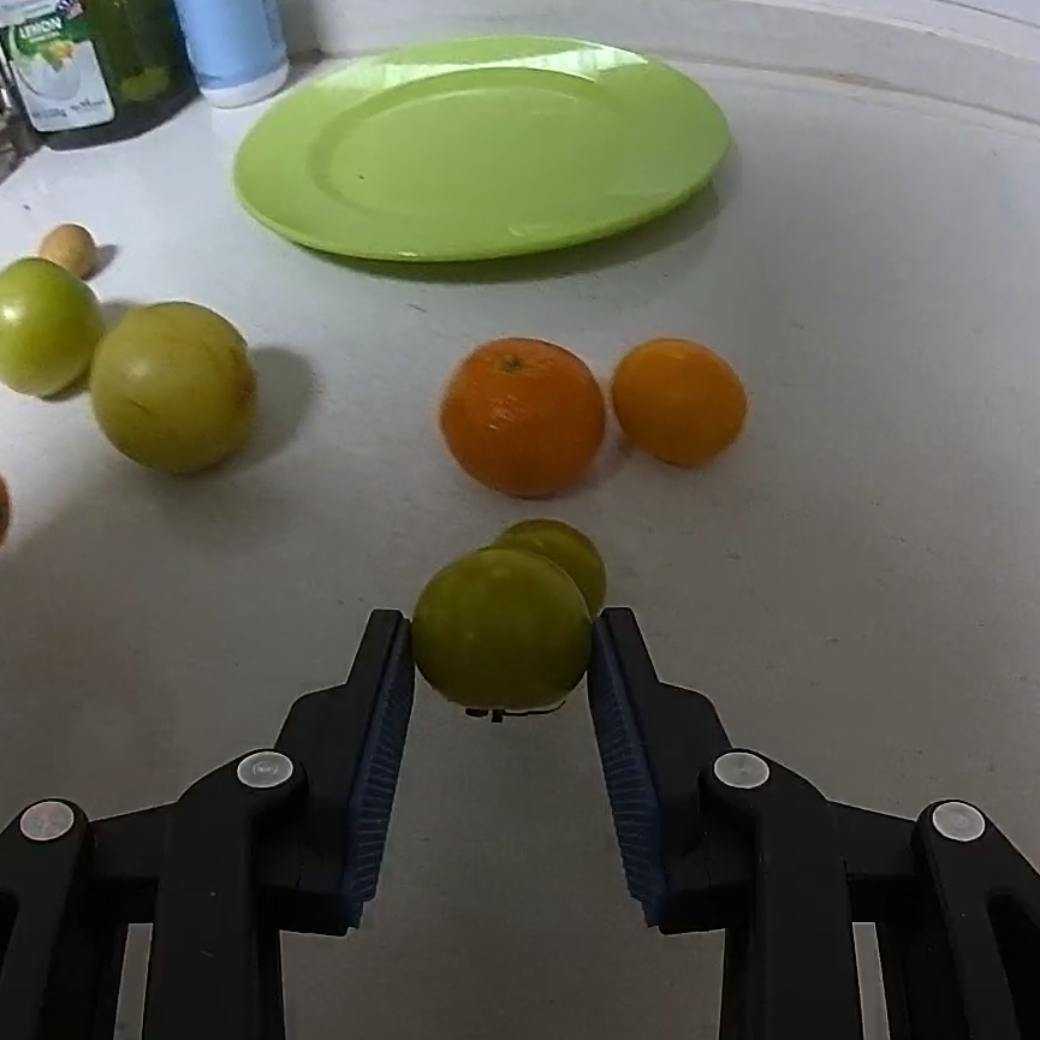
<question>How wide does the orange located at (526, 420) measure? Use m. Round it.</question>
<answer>About 0.04 m</answer>
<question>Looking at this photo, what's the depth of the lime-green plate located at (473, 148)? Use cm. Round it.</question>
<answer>About 33 cm</answer>
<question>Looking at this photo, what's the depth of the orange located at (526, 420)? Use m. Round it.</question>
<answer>About 0.18 m</answer>
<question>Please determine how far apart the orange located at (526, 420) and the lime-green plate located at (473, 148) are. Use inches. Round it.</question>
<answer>About 8 in</answer>
